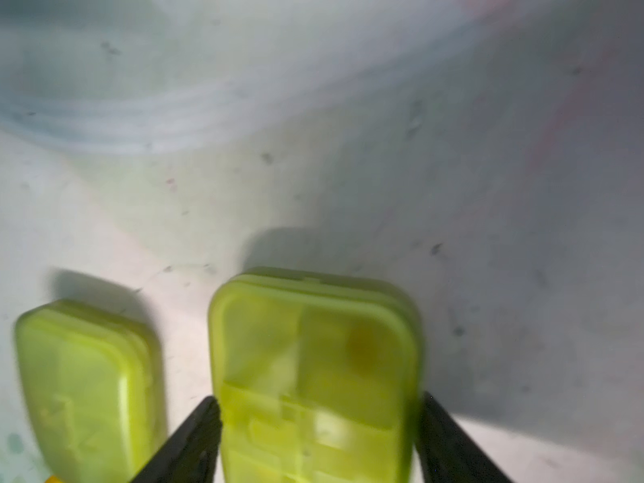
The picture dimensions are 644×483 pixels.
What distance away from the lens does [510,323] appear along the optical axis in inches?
3.36

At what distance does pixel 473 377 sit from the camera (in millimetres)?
92

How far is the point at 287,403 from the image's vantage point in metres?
0.087

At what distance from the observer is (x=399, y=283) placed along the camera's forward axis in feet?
0.298

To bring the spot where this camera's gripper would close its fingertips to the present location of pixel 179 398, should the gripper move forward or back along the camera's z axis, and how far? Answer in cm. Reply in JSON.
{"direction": "forward", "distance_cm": 3.5}

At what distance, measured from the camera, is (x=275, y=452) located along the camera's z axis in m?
0.091

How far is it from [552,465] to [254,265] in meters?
0.119

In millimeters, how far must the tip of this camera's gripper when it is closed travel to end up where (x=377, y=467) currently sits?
27

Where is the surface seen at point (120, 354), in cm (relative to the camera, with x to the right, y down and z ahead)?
(-8.5, 4.5, 10.9)

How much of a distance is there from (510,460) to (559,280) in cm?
6.2

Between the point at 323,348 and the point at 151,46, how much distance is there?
0.113m

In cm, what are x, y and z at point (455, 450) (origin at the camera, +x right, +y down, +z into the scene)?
(3.3, 4.9, 6.8)

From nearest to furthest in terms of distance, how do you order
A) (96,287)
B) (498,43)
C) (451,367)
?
(498,43), (451,367), (96,287)

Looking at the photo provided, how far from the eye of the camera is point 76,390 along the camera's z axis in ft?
0.374

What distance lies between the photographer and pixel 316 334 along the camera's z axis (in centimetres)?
8.2

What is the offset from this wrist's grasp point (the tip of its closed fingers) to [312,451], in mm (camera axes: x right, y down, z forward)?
(1, 11, -6)

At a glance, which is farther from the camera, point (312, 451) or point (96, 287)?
point (96, 287)

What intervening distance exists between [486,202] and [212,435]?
10.7 centimetres

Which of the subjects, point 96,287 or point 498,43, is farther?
point 96,287

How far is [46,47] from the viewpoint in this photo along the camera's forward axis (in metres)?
0.104

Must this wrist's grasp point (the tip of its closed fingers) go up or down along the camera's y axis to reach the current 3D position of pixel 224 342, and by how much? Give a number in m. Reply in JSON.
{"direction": "up", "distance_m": 0.020}

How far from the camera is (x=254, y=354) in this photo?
8.9 cm

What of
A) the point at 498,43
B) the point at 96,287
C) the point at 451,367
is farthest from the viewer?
the point at 96,287

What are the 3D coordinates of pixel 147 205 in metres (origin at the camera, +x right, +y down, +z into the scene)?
(-0.072, -0.014, 0.109)

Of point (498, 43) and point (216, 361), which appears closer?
point (498, 43)

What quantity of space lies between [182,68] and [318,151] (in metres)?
0.055

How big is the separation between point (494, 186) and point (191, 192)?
101 millimetres
